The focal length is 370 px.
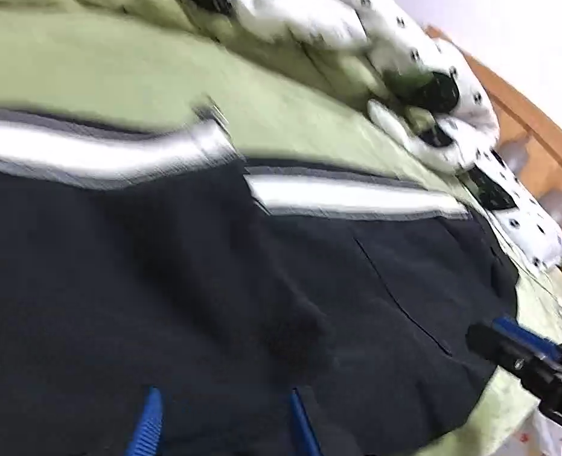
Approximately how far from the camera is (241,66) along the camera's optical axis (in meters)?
0.68

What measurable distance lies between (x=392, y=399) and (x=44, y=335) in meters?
0.21

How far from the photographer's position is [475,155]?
33.86 inches

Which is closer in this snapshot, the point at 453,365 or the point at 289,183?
the point at 453,365

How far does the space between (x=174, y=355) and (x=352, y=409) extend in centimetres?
11.3

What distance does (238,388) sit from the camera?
0.17m

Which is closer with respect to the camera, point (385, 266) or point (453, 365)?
point (453, 365)

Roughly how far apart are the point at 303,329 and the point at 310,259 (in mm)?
86

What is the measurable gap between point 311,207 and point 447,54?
0.72 m

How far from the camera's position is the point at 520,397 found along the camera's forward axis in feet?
1.17

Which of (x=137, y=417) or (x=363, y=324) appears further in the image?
(x=363, y=324)

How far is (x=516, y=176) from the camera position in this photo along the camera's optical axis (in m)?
1.18

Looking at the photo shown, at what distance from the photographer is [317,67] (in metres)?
0.80

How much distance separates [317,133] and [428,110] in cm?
42.5

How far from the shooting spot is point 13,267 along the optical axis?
0.14 meters

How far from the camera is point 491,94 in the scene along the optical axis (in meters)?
1.24

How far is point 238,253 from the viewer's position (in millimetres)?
213

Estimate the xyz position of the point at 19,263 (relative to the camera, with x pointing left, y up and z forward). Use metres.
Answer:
(0.120, -0.011, 0.142)

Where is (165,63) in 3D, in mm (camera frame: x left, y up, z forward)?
(165, 262, 515)

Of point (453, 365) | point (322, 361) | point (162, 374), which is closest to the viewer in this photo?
point (162, 374)

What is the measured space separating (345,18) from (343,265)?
0.64 meters

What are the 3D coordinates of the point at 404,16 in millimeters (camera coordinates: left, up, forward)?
(-299, 501, 731)

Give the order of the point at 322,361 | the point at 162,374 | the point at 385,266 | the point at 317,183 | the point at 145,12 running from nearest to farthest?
the point at 162,374 < the point at 322,361 < the point at 385,266 < the point at 317,183 < the point at 145,12
